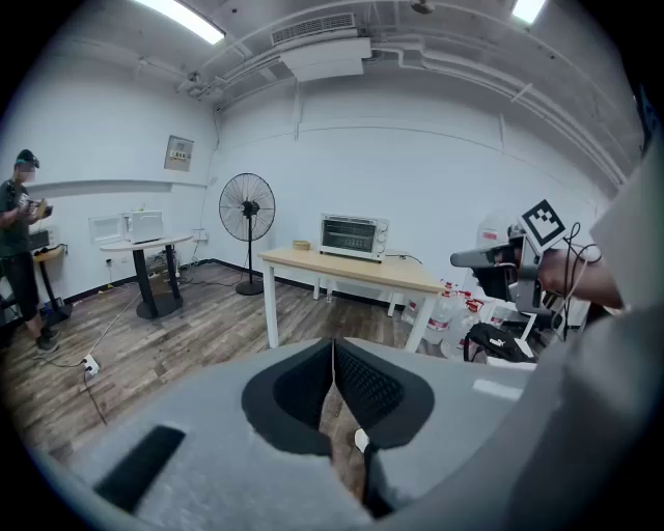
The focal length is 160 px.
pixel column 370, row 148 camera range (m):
1.5
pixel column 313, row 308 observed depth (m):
1.7
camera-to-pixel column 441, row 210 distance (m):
1.5
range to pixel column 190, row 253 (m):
2.2
